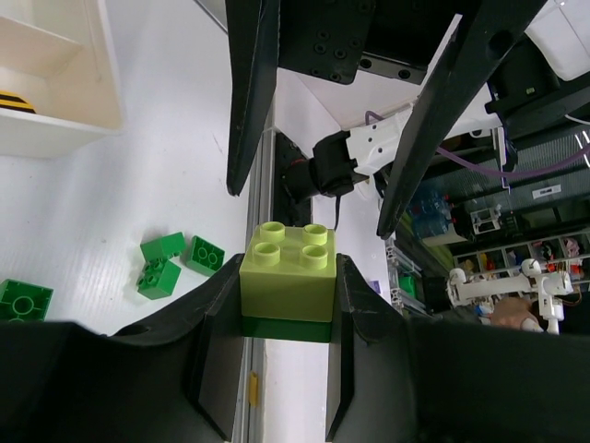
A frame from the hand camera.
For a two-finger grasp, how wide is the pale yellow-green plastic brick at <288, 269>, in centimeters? Roughly 3.2 cm.
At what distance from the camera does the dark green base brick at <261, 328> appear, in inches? Maybe 5.0 in.
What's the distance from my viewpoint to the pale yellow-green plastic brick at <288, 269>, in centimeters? About 12.0 cm from the camera.
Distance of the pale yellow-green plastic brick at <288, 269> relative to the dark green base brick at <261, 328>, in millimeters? About 24 mm apart.
